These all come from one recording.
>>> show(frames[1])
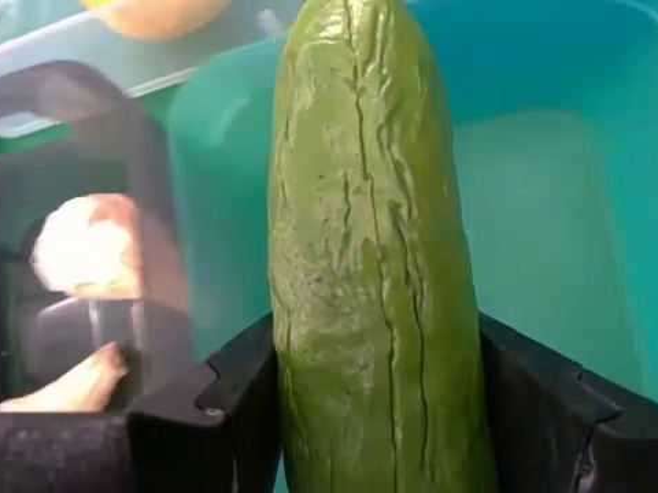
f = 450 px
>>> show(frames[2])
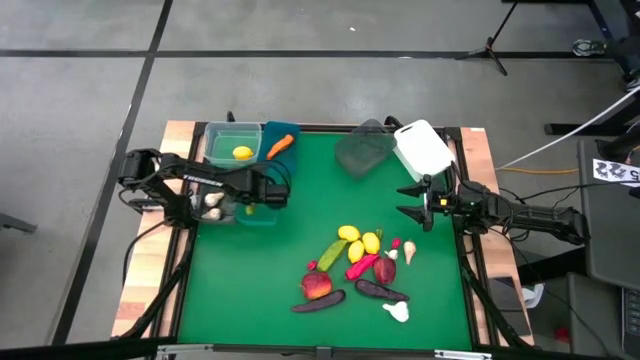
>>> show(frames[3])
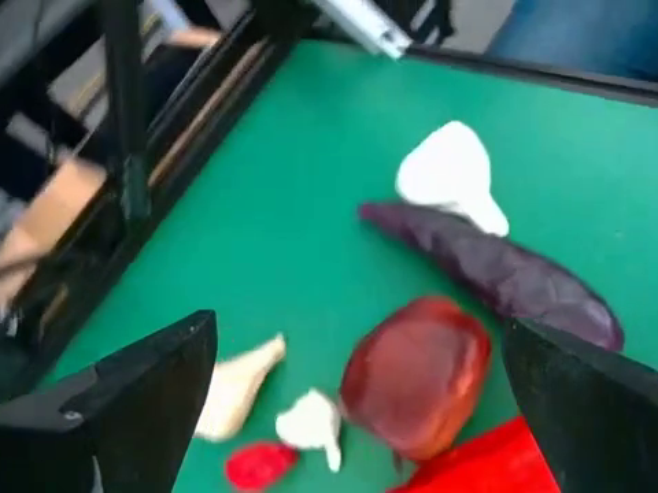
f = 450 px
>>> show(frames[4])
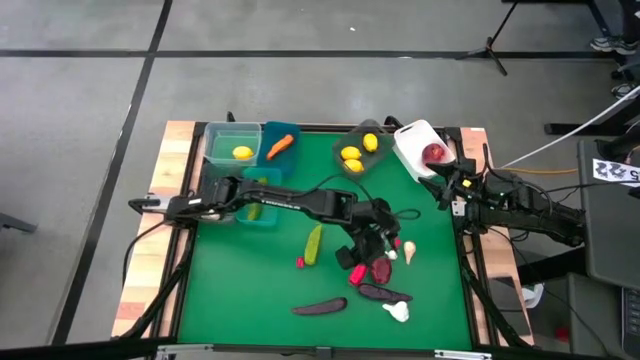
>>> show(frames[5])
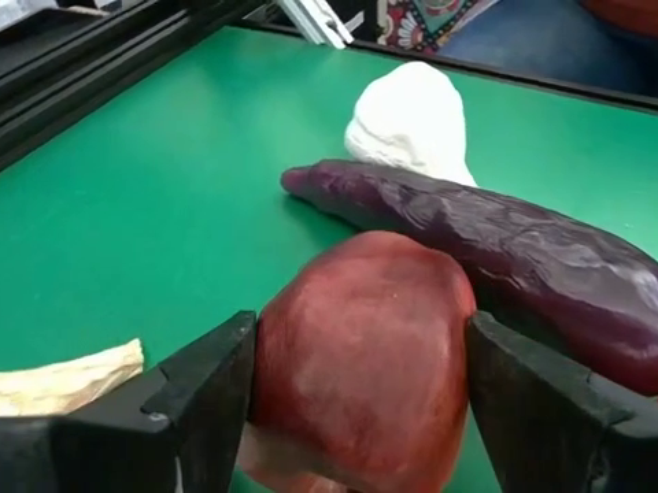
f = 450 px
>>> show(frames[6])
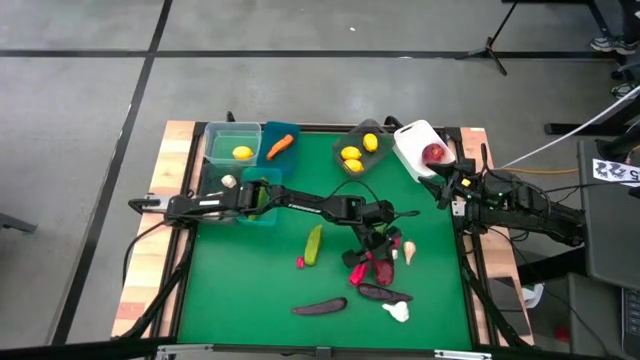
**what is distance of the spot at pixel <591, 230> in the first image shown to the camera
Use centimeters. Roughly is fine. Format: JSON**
{"estimate_cm": 16}

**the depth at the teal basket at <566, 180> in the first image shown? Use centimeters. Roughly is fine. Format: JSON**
{"estimate_cm": 16}

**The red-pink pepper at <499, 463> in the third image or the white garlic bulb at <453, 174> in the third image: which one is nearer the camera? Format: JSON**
{"estimate": "red-pink pepper"}

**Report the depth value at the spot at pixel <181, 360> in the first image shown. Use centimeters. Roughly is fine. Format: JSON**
{"estimate_cm": 18}

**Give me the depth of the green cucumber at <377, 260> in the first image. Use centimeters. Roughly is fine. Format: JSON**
{"estimate_cm": 8}

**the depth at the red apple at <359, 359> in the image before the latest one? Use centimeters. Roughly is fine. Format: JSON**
{"estimate_cm": 9}

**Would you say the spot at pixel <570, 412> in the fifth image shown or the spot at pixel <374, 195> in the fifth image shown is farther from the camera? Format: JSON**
{"estimate": "spot at pixel <374, 195> in the fifth image shown"}

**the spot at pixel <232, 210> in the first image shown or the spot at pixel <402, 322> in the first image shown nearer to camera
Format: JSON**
{"estimate": "spot at pixel <402, 322> in the first image shown"}

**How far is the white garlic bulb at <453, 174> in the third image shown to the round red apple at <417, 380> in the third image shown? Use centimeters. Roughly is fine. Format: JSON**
{"estimate_cm": 12}

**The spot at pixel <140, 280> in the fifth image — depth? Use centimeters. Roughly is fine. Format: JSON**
{"estimate_cm": 19}

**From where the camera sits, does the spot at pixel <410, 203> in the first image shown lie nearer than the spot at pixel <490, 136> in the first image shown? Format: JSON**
{"estimate": true}

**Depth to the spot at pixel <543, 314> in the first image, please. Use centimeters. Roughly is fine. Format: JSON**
{"estimate_cm": 16}

